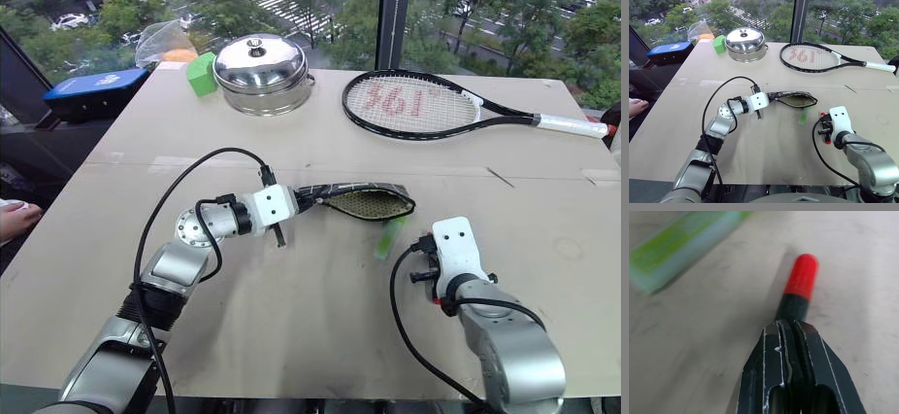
Q: Now find how far the point at (804, 224) is from the point at (750, 273). I need it in inches. Use a full sentence.
A: The estimated distance from the point at (804, 224) to the point at (750, 273) is 2.3 inches.
Q: For the point at (804, 224) and the red marker at pixel (801, 281), how much farther from the camera is the first in inches? Use a full sentence.
A: Measured from the camera, the point at (804, 224) sits behind the red marker at pixel (801, 281) by 1.2 inches.
Q: Please tell me the depth of the point at (713, 288) as seen from the camera. I need it in inches. Use a full sentence.
A: The range from the camera to the point at (713, 288) is 4.3 inches.
Q: How far away from the viewer does the point at (709, 235) sit in inches? Use a full sentence.
A: The estimated depth of the point at (709, 235) from the camera is 4.5 inches.
Q: Along the viewing direction, how far away is the point at (666, 339) in inches? Use a full sentence.
A: The camera sees the point at (666, 339) at a depth of 3.8 inches.
Q: Distance between the red marker at pixel (801, 281) and the point at (666, 339) please
I need it in inches. Reply in plain English.
A: Straight-line distance, the red marker at pixel (801, 281) to the point at (666, 339): 3.0 inches.
